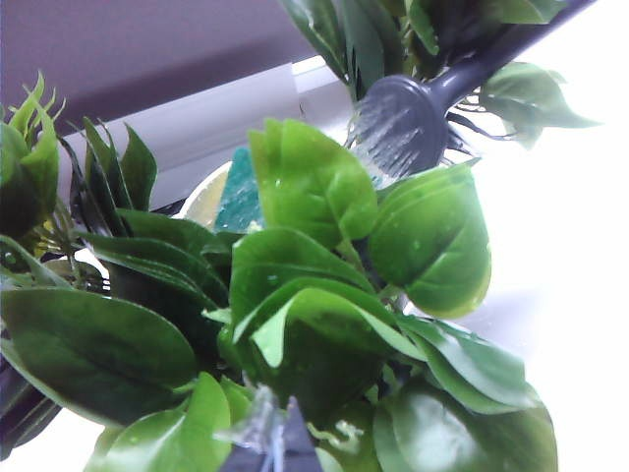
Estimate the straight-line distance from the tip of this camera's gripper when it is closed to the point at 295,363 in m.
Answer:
0.036

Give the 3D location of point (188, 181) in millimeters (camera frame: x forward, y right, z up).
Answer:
(477, -144, 60)

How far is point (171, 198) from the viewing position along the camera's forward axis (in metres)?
0.466

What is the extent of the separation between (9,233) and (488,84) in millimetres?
240

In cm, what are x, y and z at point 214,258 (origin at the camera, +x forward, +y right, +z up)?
(16.4, -4.0, -0.8)

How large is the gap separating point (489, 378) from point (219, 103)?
46.8 cm

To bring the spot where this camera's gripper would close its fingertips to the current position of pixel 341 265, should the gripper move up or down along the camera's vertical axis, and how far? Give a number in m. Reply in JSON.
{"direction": "up", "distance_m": 0.029}

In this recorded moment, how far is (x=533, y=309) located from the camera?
0.382 metres

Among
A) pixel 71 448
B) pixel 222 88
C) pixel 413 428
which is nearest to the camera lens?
pixel 413 428

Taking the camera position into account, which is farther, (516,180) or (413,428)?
(516,180)

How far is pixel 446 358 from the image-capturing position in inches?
5.10

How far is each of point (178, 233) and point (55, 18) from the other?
33.6 cm

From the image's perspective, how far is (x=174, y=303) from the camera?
0.533 feet

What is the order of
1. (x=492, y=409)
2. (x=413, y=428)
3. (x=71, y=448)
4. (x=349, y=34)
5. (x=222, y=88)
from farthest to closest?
(x=222, y=88) > (x=71, y=448) > (x=349, y=34) > (x=413, y=428) > (x=492, y=409)

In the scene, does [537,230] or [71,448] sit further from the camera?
[537,230]

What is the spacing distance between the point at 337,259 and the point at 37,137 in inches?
6.13

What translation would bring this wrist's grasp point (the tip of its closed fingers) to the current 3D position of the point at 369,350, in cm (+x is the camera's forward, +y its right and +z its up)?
(4.0, 2.3, 0.4)

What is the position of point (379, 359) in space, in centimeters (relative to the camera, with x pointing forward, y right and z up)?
(13.9, 1.8, -3.8)

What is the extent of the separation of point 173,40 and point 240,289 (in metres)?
0.398

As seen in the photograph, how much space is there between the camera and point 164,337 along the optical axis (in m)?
0.145

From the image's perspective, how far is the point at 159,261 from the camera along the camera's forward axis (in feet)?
0.550

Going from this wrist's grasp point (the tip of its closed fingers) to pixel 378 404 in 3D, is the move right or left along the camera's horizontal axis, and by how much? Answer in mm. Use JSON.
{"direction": "right", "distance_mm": 28}

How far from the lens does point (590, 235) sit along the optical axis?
41.7 centimetres

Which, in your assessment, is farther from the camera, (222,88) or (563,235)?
(222,88)

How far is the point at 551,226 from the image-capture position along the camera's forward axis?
16.74 inches

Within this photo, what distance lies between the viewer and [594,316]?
37.6 centimetres
